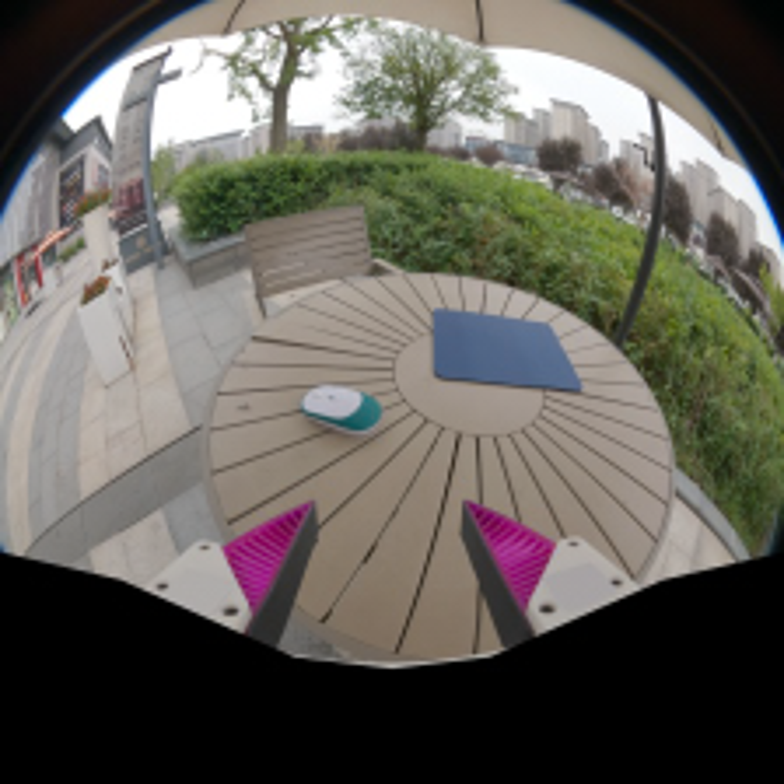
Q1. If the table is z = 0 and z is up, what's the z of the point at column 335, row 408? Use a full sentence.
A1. Measured up from the table, the point at column 335, row 408 is at 0.023 m.

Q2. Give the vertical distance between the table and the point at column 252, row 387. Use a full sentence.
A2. The point at column 252, row 387 is 0.000 m above the table.

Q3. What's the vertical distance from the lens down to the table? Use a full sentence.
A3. The camera is 0.292 m above the table.

